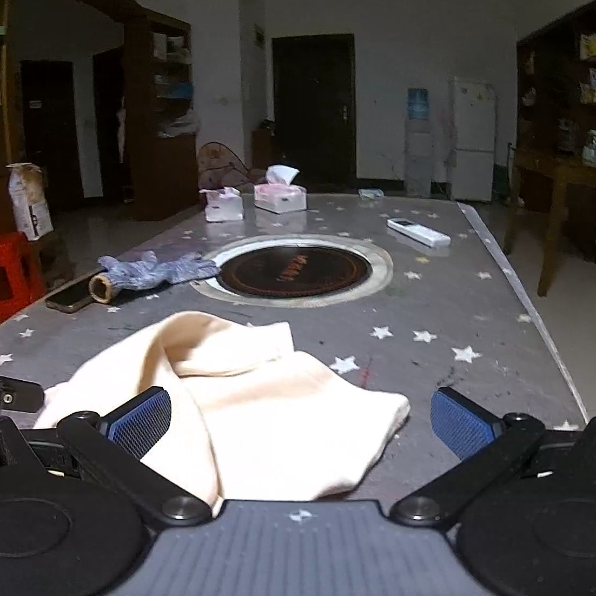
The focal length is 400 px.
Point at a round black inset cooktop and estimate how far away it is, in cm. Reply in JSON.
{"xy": [274, 271], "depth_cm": 61.3}
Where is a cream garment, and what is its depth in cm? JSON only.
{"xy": [265, 423], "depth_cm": 29.2}
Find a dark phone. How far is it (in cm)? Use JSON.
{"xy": [70, 298], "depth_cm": 50.8}
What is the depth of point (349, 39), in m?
4.16
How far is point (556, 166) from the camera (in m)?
1.71
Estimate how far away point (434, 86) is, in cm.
415.6
